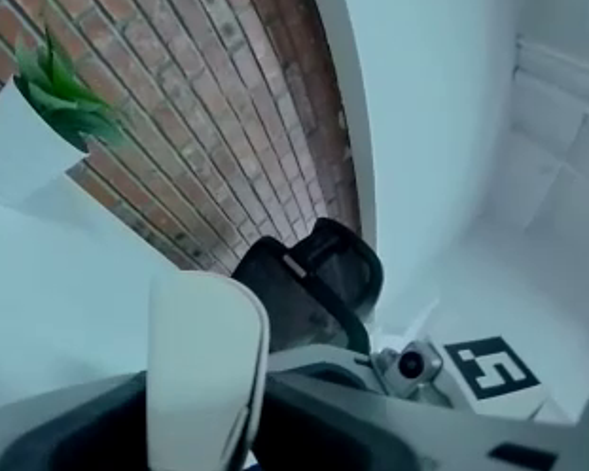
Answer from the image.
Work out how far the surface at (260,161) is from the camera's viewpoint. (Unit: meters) 0.859 meters
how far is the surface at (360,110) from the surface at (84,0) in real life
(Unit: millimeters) 758 millimeters
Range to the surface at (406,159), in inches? 45.5 inches
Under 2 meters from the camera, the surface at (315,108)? yes
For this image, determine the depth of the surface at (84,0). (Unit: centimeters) 33.5 centimeters
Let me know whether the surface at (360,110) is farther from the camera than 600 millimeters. yes
